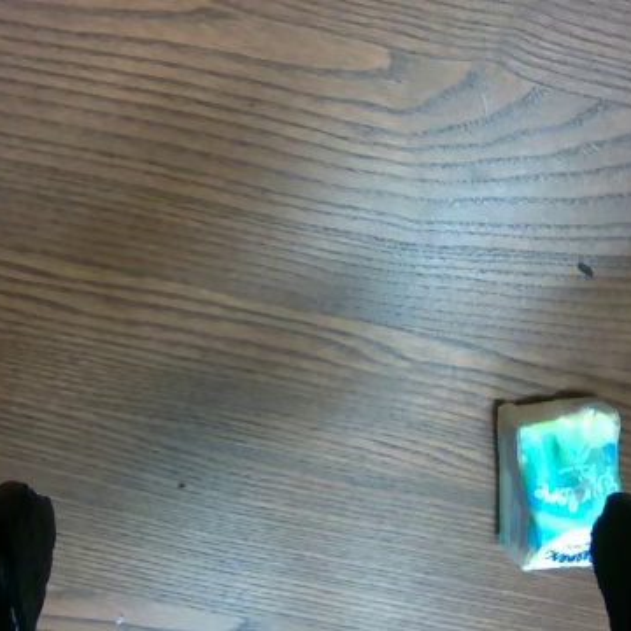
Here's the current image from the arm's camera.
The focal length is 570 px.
> Work out how far the teal plastic packet at x=556, y=435 is from the camera's viewpoint.
249 mm
> Which way is the teal plastic packet at x=556, y=435 from the fingertips, left or right, and how far?
104 mm to the right
